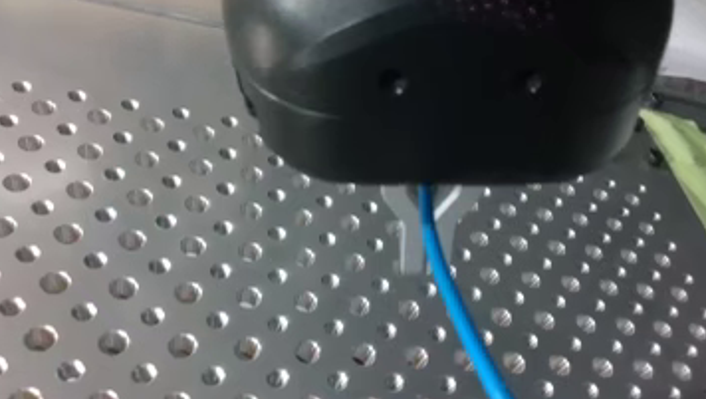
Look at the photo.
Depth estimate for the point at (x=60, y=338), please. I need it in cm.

Depth: 18.4 cm.

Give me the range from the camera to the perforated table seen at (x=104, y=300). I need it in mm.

Close to 196 mm.

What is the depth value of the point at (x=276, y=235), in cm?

23.6 cm or so.

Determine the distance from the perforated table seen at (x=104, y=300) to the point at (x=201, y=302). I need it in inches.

Somewhere around 1.2 in.

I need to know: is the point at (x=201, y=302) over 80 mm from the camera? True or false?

true

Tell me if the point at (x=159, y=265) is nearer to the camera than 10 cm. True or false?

false

